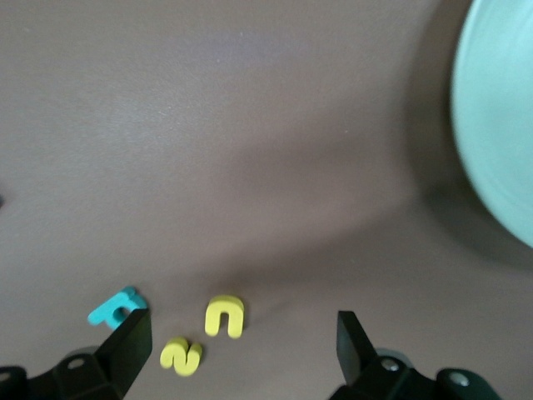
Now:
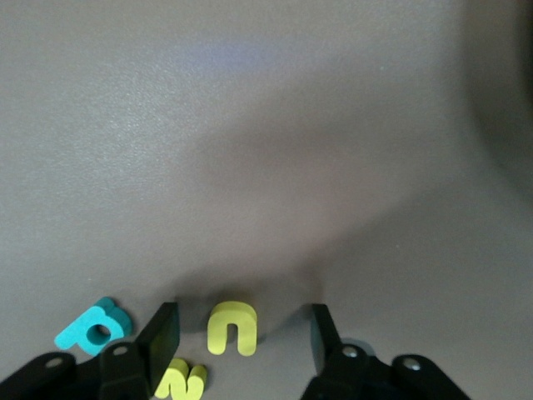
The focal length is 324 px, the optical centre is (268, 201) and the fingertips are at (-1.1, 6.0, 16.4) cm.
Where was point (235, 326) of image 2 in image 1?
[227, 314]
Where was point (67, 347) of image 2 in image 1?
[97, 323]
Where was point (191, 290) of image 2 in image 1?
[196, 283]
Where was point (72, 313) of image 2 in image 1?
[103, 297]
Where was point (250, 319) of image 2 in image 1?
[238, 310]
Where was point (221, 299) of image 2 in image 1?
[217, 292]
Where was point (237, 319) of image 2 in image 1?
[229, 309]
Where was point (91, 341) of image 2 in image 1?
[115, 319]
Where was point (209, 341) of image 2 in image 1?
[206, 325]
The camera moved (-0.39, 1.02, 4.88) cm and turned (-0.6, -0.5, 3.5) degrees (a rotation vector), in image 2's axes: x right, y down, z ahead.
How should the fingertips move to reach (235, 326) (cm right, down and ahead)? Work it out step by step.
Same point in image 1: (227, 314)
Lens distortion: small
With the camera's turn undone = (227, 314) rotated by (0.6, 0.5, -3.5) degrees = (237, 312)
Parallax in y = 312 − 326 = -14 px
Pixels from centre = 312 − 201 = 111 px
Depth = (focal length × move down − pixels from centre × move ahead) / parallax = (324 × 1.02 − 111 × 4.88) / (-14) = (330.48 − 541.68) / (-14) = -211.2 / (-14) = 15.1 cm
Right of the camera = (x − centre x) × depth / focal length = (235 − 268) × 15.1 / 324 = -1.5 cm
Down from the camera = (y − centre y) × depth / focal length = (326 − 201) × 15.1 / 324 = 5.8 cm
From the fingertips = (right, down, depth) − fingertips = (-1.5, 5.8, 15.1) − (-1.1, 6.0, 16.4) = (-0.4, -0.2, -1.3) cm
Between the fingers? yes
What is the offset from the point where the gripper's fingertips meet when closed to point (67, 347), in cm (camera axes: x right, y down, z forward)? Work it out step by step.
Same point in image 1: (97, 323)
Lens distortion: small
With the camera's turn undone = (97, 323) rotated by (0.6, 0.5, -3.5) degrees = (109, 329)
Parallax in x = 109 − 67 = 42 px
Pixels from centre = 109 − 268 = -159 px
Depth = (focal length × move right − pixels from centre × move ahead) / parallax = (324 × (-0.39) − (-159) × 4.88) / 42 = (-126.36 − (-775.92)) / 42 = 649.56 / 42 = 15.5 cm
Right of the camera = (x − centre x) × depth / focal length = (67 − 268) × 15.5 / 324 = -9.6 cm
Down from the camera = (y − centre y) × depth / focal length = (347 − 201) × 15.5 / 324 = 7.0 cm
From the fingertips = (right, down, depth) − fingertips = (-9.6, 7.0, 15.5) − (-1.1, 6.0, 16.4) = (-8.5, 1.0, -0.9) cm
Between the fingers? no
